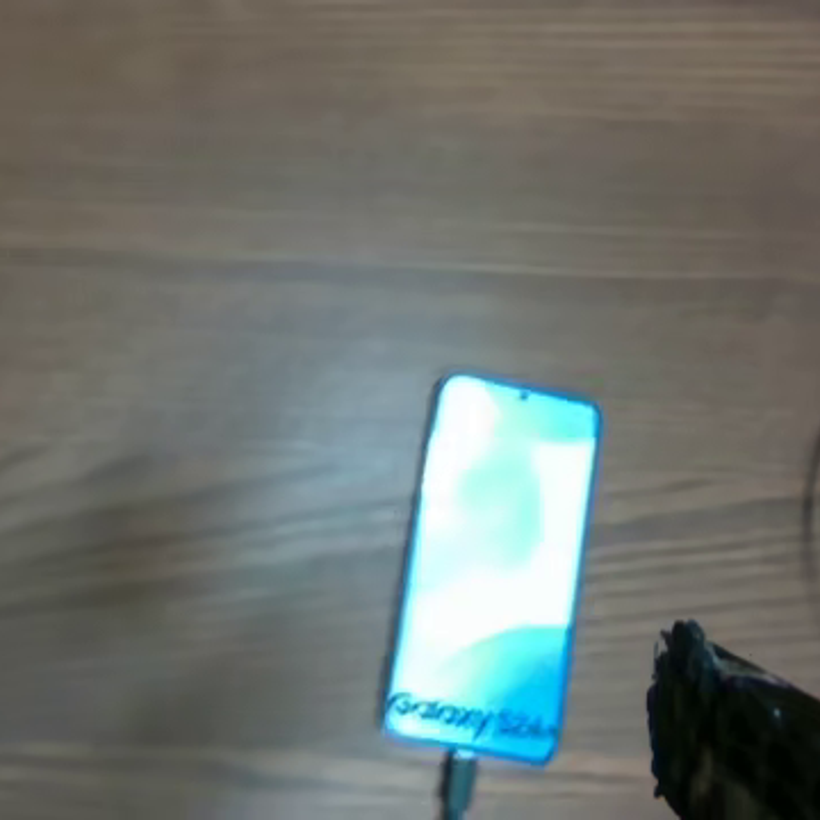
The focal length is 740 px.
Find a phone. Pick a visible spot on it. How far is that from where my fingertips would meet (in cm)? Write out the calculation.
Where the fingertips would meet: pixel (307, 673), depth: about 9.5 cm
Phone: pixel (502, 511), depth: about 32.5 cm
Ahead = object depth - fingertip depth = 32.5 - 9.5 = 23.0 cm
Right of the fingertips: about 8.3 cm
Down from the fingertips: about 1.0 cm
Total distance = sqrt(ahead^2 + right^2 + down^2) = sqrt(23.0^2 + 8.3^2 + 1.0^2) = 24.5 cm
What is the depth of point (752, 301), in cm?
36.3
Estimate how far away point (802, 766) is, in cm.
7.0
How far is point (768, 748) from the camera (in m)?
0.075
